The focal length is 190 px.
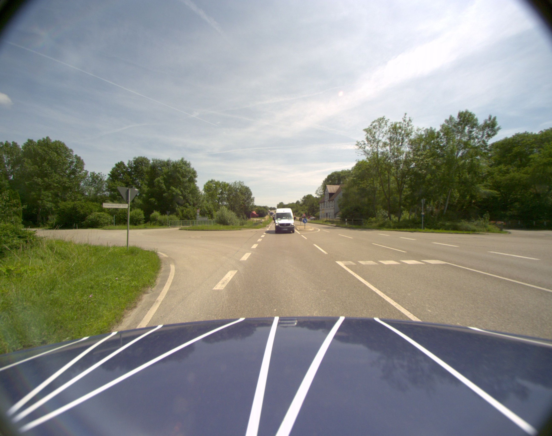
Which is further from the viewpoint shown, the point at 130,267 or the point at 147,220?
the point at 147,220

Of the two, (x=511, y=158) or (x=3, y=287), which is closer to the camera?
(x=3, y=287)

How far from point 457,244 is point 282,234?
12673mm

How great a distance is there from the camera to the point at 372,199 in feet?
145

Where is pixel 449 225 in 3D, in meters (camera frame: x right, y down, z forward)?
(19.90, 0.62, 22.37)

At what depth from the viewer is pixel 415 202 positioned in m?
26.6

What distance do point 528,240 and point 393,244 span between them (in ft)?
44.5

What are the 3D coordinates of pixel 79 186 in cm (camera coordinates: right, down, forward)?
(-5212, -882, 5119)

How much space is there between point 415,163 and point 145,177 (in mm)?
57390

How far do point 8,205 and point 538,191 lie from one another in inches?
2138

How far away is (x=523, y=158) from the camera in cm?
5600

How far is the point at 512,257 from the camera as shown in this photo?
7.78 m

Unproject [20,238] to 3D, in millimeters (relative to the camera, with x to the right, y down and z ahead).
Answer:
(-11733, 825, 8864)

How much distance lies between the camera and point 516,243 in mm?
12692

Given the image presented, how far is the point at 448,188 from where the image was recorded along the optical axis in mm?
27258

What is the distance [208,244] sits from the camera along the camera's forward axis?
12.5 metres

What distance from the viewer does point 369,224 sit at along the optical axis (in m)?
29.2

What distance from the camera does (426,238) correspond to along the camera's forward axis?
1473cm

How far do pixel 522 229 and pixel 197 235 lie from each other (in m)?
40.4

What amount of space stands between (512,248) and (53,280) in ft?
63.7

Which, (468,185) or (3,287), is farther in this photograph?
(468,185)

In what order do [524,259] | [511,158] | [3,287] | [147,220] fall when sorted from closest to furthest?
[3,287]
[524,259]
[147,220]
[511,158]

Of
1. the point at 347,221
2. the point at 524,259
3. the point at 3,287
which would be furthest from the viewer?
the point at 347,221
